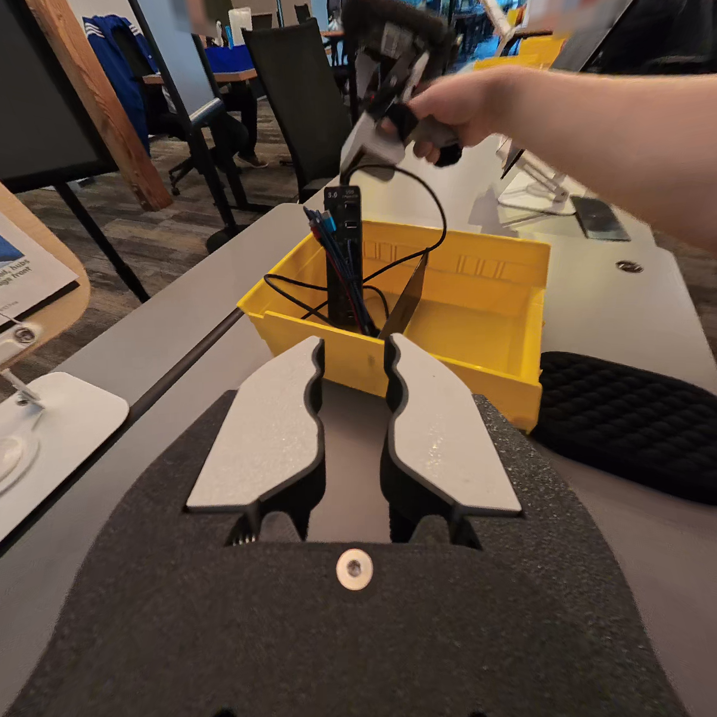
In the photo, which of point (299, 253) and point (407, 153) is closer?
point (299, 253)

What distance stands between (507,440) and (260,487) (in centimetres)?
6.2

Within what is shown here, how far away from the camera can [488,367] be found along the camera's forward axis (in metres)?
0.354

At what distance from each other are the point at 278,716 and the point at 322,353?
0.092m

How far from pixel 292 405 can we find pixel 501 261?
36.6 centimetres

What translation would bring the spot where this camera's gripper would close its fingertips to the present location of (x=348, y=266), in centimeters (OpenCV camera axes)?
(-1.0, -9.5, 19.4)

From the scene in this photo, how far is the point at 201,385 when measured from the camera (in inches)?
14.48

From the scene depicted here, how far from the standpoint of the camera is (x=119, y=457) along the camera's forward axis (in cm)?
31.2

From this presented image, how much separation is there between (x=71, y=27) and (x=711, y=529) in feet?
10.850

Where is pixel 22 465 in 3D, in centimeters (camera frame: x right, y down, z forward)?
(-34.0, 10.8, 30.4)

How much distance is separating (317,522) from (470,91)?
0.434m

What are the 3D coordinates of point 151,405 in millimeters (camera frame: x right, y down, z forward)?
(-244, 56, 355)

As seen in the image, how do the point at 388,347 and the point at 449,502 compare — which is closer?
the point at 449,502

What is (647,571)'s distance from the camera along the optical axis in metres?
0.224

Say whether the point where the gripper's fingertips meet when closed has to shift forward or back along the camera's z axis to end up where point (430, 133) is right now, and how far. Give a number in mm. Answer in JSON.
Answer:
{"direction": "forward", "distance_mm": 196}

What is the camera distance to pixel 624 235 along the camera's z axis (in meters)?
0.579

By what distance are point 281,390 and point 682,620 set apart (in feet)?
1.045

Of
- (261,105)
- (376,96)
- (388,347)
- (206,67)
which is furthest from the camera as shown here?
(261,105)

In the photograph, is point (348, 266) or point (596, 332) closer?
point (348, 266)

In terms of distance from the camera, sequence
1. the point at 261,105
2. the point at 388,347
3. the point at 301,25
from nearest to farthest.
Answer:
the point at 388,347 → the point at 301,25 → the point at 261,105

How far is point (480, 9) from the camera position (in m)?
4.793

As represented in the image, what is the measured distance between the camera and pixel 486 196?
74.1 centimetres

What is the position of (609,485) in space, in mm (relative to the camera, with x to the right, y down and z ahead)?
(220, 111, 264)

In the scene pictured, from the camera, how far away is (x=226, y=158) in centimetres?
213.4

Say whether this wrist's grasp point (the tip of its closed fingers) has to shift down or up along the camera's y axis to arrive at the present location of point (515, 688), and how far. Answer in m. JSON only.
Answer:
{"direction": "down", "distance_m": 0.051}

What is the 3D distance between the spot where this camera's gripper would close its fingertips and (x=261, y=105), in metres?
6.550

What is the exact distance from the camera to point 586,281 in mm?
451
